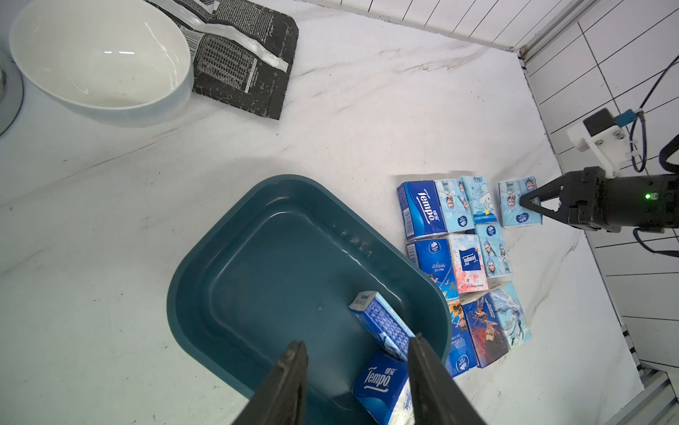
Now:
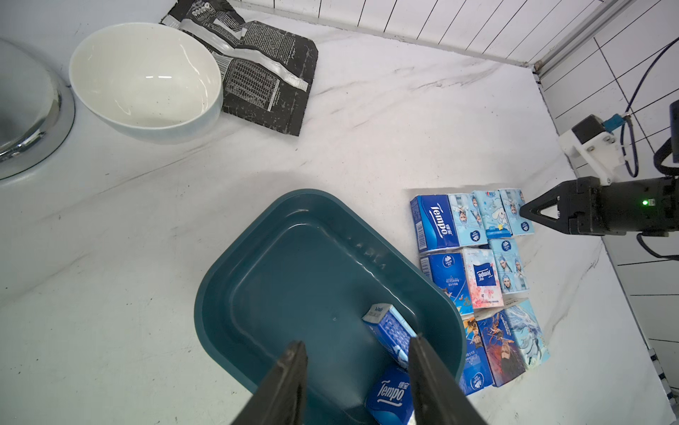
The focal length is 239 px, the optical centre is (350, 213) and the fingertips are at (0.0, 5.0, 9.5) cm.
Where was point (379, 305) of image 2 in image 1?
[365, 292]
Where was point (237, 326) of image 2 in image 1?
[217, 319]
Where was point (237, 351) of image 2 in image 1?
[217, 345]
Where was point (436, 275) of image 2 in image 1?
[423, 260]
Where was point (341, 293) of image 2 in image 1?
[326, 282]
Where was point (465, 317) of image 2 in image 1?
[451, 302]
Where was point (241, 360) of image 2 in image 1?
[222, 354]
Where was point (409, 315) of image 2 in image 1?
[395, 302]
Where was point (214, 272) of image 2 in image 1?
[186, 265]
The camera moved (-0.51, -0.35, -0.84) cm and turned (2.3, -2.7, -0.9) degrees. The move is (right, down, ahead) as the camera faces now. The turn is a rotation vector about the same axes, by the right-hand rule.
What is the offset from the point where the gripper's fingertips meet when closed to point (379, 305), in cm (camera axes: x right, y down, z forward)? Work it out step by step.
In image 1: (365, 292)
Lens distortion: small
Corrected for the turn = (365, 292) rotated by (-2.3, 2.7, 0.9) degrees = (375, 303)
Shift in x = 375 - 379 = -4 px, too small to triangulate
Depth by eye ~ 27.1 cm
Right of the camera ~ 3.2 cm
Down from the camera ~ 9.8 cm
From the fingertips = (right, down, depth) - fingertips = (3.2, 9.8, 27.1) - (0.0, 5.0, 9.5) = (3.2, 4.8, 17.6) cm
Would the fingertips close on that exact spot? no
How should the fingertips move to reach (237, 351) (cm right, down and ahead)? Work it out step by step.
In image 1: (217, 345)
Lens distortion: small
Corrected for the turn = (217, 345) rotated by (-2.3, 2.7, 0.9) degrees = (226, 352)
Shift in x = 226 - 237 = -11 px
Pixels from centre = 226 - 350 = -124 px
Depth = (focal length * move right - pixels from centre * move ahead) / shift = (239 * (-0.51) - (-124) * (-0.84)) / (-11) = (-121.89 - 104.16) / (-11) = -226.05 / (-11) = 20.6 cm
Right of the camera ~ -9.8 cm
Down from the camera ~ 11.2 cm
From the fingertips = (right, down, depth) - fingertips = (-9.8, 11.2, 20.6) - (0.0, 5.0, 9.5) = (-9.8, 6.2, 11.1) cm
Would the fingertips close on that exact spot? no
